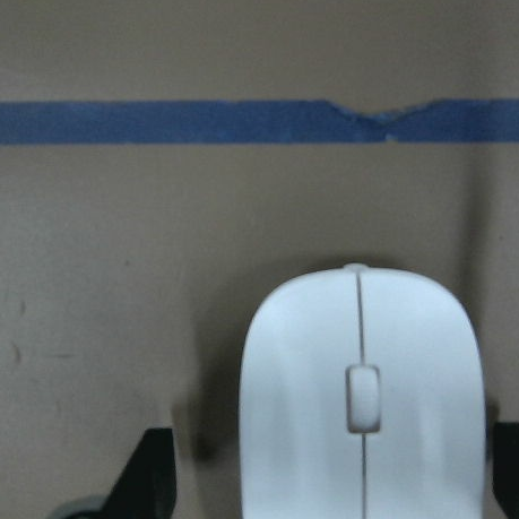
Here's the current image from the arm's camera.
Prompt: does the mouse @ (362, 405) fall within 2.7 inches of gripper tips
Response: Yes

